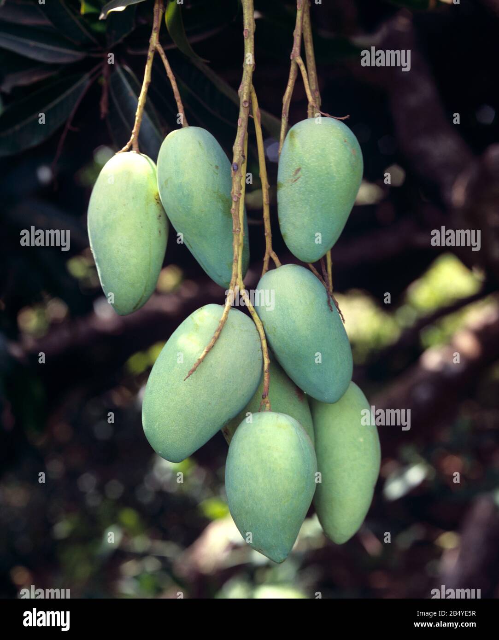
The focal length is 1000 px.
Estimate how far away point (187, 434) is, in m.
0.684
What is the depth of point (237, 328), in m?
0.694
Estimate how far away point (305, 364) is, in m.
0.712
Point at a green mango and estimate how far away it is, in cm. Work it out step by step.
Pixel: (127, 230)
Edges: (126, 152), (129, 312)
Apparent size = sqrt((129 - 126)**2 + (312 - 152)**2) = 160 px
Actual size ~ 11.9 cm
Distance from the camera = focal length * actual size / apparent size = 1000 * 11.9 / 160 = 74.4 cm
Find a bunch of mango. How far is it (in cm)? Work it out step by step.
Pixel: (232, 367)
Edges: (188, 127), (338, 543)
Apparent size = sqrt((338 - 188)**2 + (543 - 127)**2) = 442 px
Actual size ~ 31.9 cm
Distance from the camera = focal length * actual size / apparent size = 1000 * 31.9 / 442 = 72.2 cm
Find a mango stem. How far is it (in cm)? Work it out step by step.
Pixel: (264, 186)
Edges: (252, 86), (264, 275)
Apparent size = sqrt((264 - 252)**2 + (275 - 86)**2) = 189 px
Actual size ~ 13.8 cm
Distance from the camera = focal length * actual size / apparent size = 1000 * 13.8 / 189 = 73.0 cm
